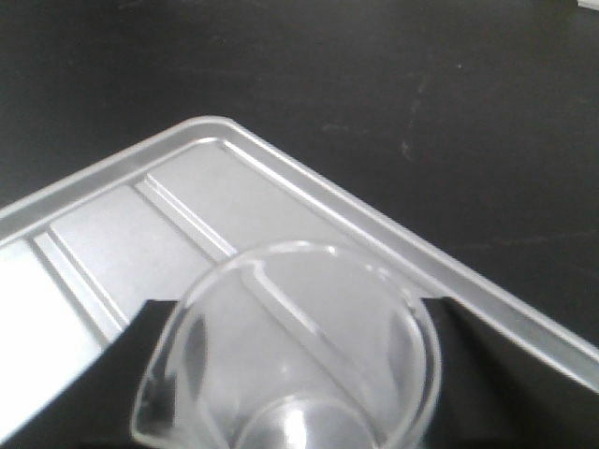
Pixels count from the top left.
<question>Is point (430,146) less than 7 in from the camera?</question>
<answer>No</answer>
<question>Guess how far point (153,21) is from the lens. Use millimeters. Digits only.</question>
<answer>340</answer>
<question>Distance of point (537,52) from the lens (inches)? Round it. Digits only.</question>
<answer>11</answer>
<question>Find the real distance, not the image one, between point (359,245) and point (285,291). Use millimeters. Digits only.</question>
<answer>33</answer>
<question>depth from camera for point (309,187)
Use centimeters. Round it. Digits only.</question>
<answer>19</answer>
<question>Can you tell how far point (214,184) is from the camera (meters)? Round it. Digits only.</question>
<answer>0.19</answer>
